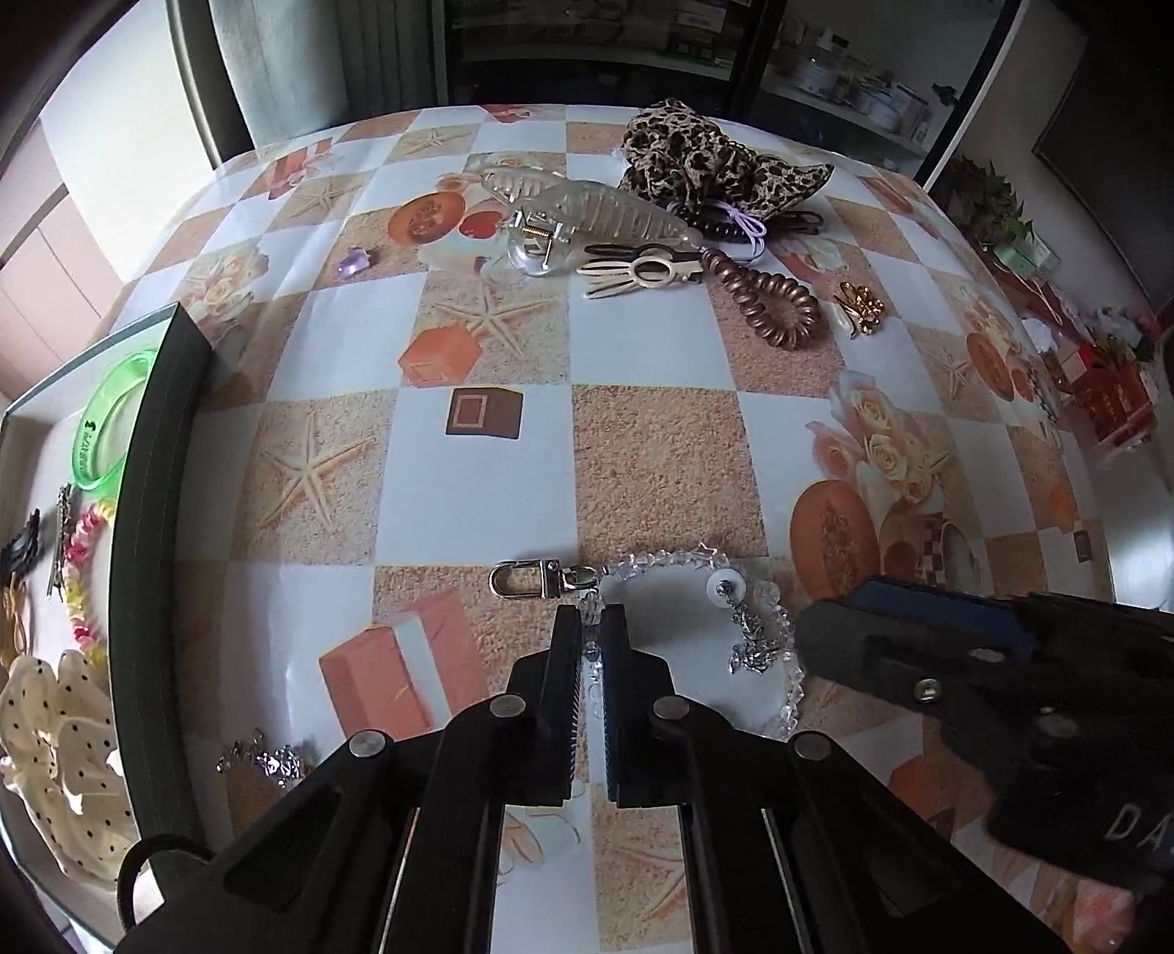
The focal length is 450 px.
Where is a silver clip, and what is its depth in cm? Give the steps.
Pixel: (556, 581)
Edges: (488, 578), (599, 578)
Span in pixels = 599 - 488 = 111 px
Actual span ≈ 3.3 cm
Distance = focal length · actual span / span in pixels = 450 · 3.3 / 111 = 13.4 cm
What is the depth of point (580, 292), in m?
0.175
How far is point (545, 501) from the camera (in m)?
0.140
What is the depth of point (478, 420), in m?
0.148
